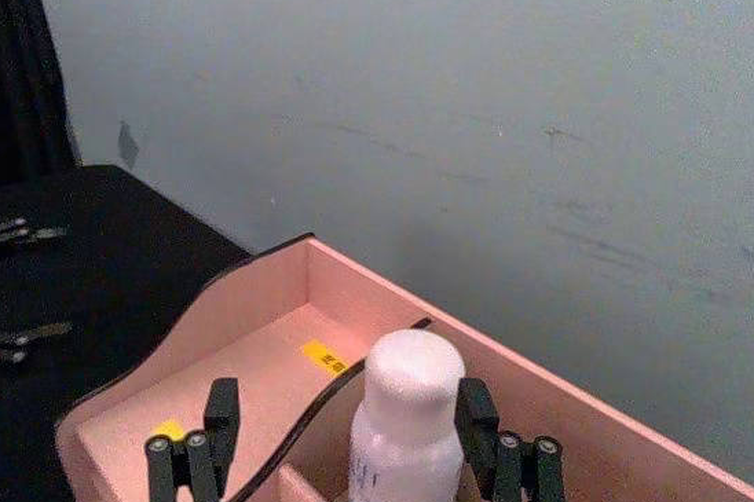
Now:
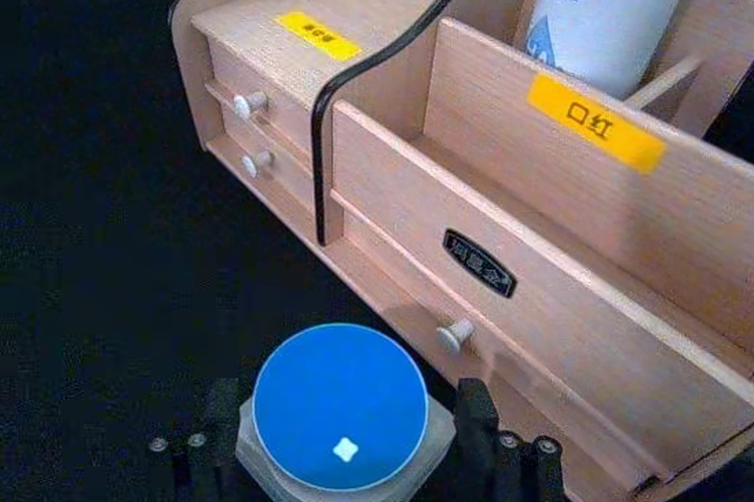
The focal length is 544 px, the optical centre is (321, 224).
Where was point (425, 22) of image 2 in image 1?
[265, 475]
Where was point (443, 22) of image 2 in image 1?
[282, 472]
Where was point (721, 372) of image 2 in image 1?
out of view
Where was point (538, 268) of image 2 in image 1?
out of view
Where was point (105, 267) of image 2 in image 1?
out of view
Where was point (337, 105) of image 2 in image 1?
out of view
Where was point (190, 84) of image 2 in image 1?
[74, 478]
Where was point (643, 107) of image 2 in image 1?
out of view
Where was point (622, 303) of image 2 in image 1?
out of view
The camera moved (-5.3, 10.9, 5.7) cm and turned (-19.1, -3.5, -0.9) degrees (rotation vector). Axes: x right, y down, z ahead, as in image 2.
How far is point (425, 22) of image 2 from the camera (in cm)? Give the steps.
In image 1: (265, 475)
Lens distortion: small
Corrected for the turn = (265, 475) rotated by (19.1, 3.5, 0.9) degrees = (300, 277)
Shift in y = 277 - 22 = 255 px
Pixels from centre = 277 - 224 = 53 px
Depth = (focal length × move down - pixels from centre × move ahead) / shift = (544 × 10.9 - 53 × 5.7) / 255 = (5929.6 - 302.1) / 255 = 5627.5 / 255 = 22.1 cm
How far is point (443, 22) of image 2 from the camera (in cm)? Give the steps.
In image 1: (282, 472)
Lens distortion: small
Corrected for the turn = (282, 472) rotated by (19.1, 3.5, 0.9) degrees = (315, 275)
Shift in y = 275 - 22 = 253 px
Pixels from centre = 275 - 224 = 51 px
Depth = (focal length × move down - pixels from centre × move ahead) / shift = (544 × 10.9 - 51 × 5.7) / 253 = (5929.6 - 290.7) / 253 = 5638.9 / 253 = 22.3 cm
